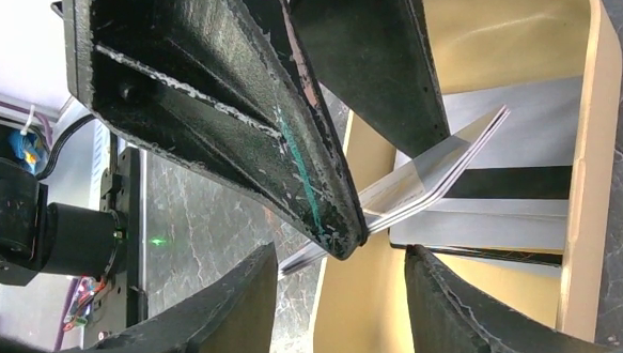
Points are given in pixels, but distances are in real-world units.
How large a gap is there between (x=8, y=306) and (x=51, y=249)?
39.0cm

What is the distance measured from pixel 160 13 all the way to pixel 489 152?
132mm

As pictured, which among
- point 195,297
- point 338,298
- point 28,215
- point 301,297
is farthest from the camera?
point 28,215

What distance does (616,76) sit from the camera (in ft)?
0.509

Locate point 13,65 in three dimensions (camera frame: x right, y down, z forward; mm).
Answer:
(-401, -149, 661)

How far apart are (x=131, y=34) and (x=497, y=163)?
5.41 inches

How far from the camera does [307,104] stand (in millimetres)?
105

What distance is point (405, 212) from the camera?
0.106 m

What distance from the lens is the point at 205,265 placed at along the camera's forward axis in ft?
1.138

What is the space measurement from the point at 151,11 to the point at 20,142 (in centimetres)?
73.2

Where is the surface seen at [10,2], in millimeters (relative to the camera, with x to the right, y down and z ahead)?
(-351, -203, 577)

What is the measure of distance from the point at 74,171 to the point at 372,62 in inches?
21.95

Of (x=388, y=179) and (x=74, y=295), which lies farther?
(x=74, y=295)

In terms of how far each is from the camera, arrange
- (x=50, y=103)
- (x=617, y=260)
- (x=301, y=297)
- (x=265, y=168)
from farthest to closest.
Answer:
1. (x=50, y=103)
2. (x=301, y=297)
3. (x=617, y=260)
4. (x=265, y=168)

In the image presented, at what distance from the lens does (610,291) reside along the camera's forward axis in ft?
0.506

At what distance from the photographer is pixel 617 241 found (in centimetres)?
15.7

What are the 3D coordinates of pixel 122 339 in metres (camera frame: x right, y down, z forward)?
(-0.031, 0.027, 0.076)

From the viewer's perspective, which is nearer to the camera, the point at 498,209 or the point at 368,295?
the point at 498,209

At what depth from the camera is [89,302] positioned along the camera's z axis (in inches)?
17.38

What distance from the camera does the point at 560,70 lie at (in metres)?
0.185

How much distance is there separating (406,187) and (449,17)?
0.406 ft

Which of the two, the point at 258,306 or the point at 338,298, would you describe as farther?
the point at 338,298

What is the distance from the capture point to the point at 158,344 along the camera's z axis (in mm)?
72
